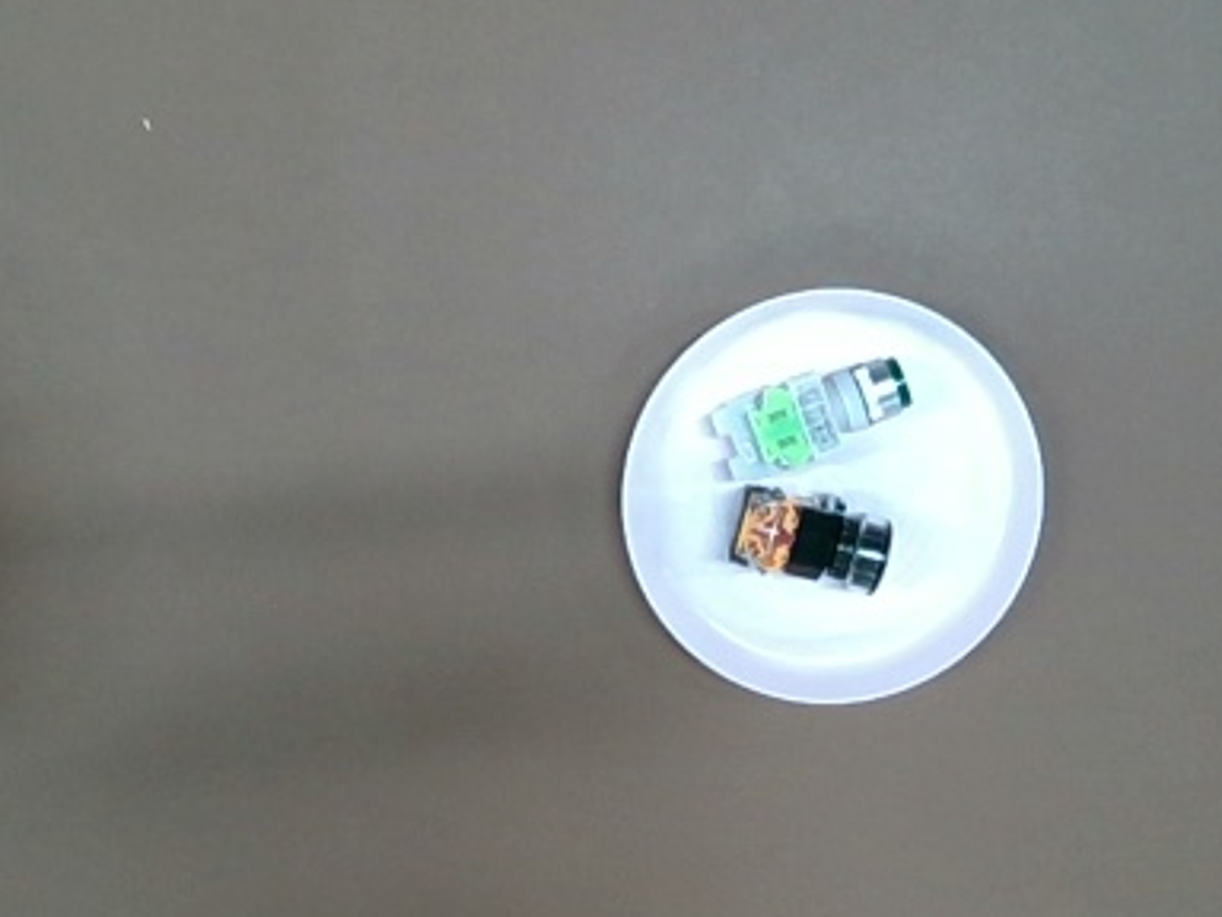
the white plate located at (949,469) width: 185 mm
depth of the white plate located at (949,469): 554 mm
